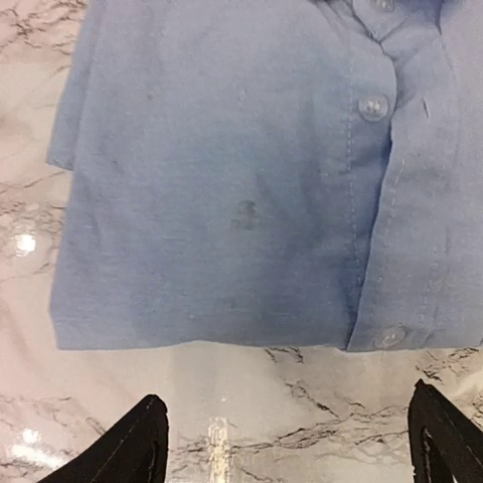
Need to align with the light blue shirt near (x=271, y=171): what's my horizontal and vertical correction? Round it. Left by 0 cm, up by 6 cm.
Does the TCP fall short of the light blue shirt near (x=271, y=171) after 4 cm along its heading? Yes.
